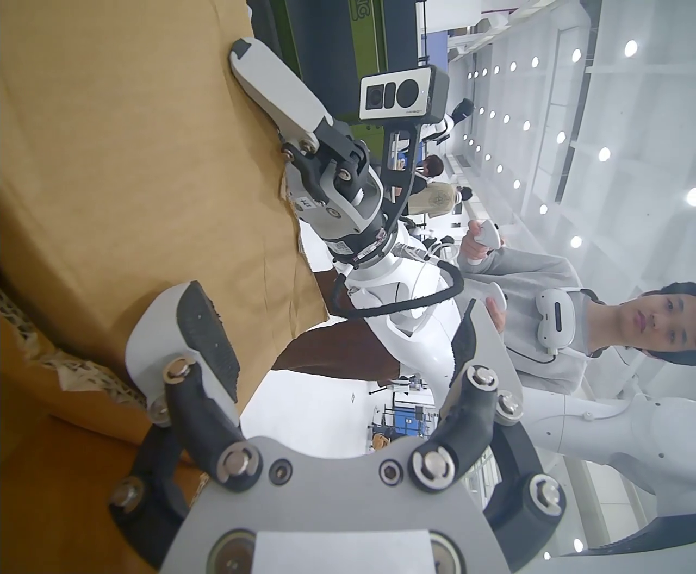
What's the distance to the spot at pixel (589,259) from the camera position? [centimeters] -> 396.2 cm
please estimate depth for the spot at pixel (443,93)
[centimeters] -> 18.5 cm
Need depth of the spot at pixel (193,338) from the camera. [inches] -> 3.4 in
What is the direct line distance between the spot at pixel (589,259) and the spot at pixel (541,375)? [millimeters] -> 4820 mm
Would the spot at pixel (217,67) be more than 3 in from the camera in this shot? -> Yep
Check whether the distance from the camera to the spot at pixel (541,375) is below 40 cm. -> Nope
